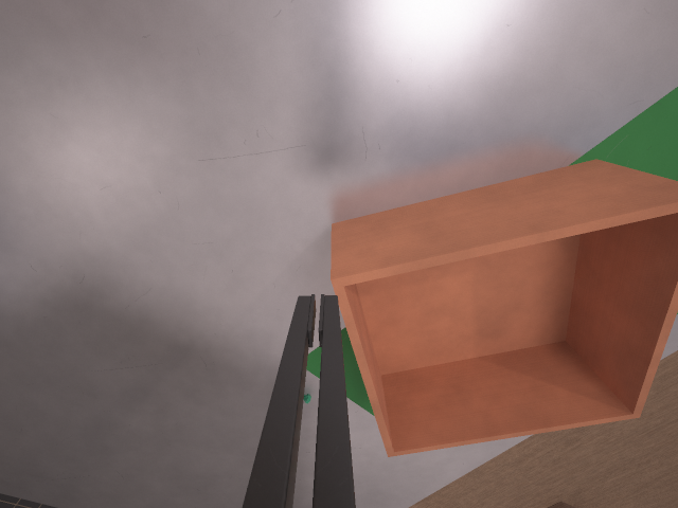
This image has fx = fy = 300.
Checking: how far is the point at (473,351) from my camera right now? Reply in plain English.
Answer:
Close to 341 millimetres.
Depth reading at the point at (40,346)? Reply in plain English.
Answer:
331 millimetres from the camera.
Which one is farther, camera-wise: the point at (433,163) or the bin at (513,307)? Reply in plain English.
Answer:
Looks like the bin at (513,307).
What's nearer the camera in this picture, the point at (251,18) or the point at (489,392)? Reply in plain English.
Answer:
Looks like the point at (251,18).
